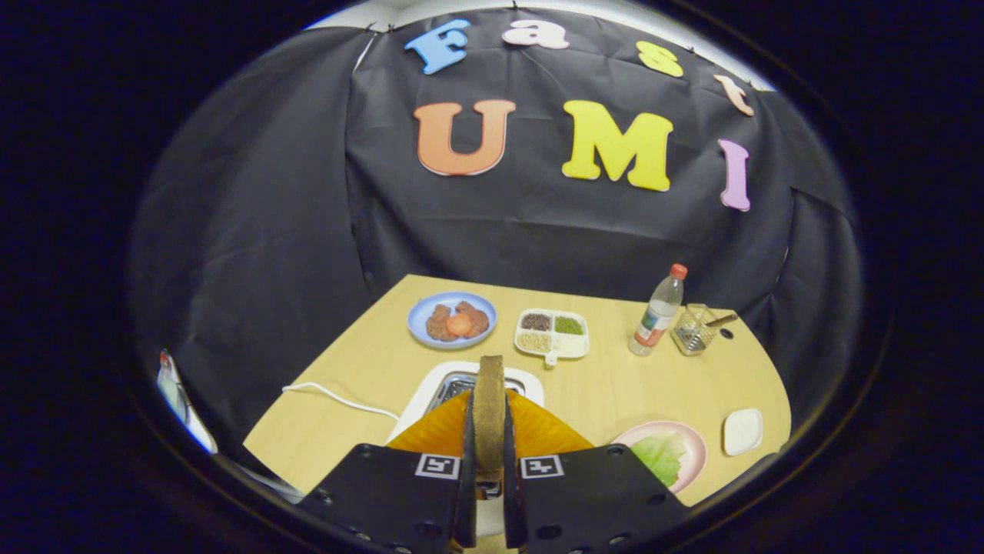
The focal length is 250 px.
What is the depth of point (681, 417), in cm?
28.8
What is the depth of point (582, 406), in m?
0.35
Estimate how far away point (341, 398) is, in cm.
31.3
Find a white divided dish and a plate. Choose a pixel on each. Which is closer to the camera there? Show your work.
White divided dish: pixel (565, 345), depth ≈ 49.2 cm
Plate: pixel (452, 297), depth ≈ 62.5 cm
Comparison: 49.2 < 62.5
Answer: white divided dish
